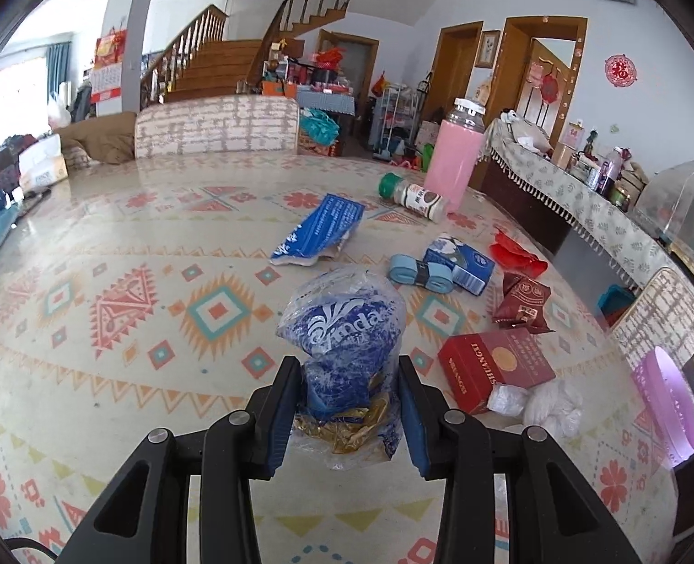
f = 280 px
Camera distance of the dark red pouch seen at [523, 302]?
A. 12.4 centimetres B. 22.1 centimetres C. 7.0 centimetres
B. 22.1 centimetres
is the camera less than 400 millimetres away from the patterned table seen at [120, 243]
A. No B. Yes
B. Yes
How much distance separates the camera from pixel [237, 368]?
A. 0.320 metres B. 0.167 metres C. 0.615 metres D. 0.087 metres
B. 0.167 metres
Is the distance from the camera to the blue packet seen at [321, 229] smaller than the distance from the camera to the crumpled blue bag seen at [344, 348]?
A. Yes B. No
B. No
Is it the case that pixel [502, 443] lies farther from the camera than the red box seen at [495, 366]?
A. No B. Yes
A. No
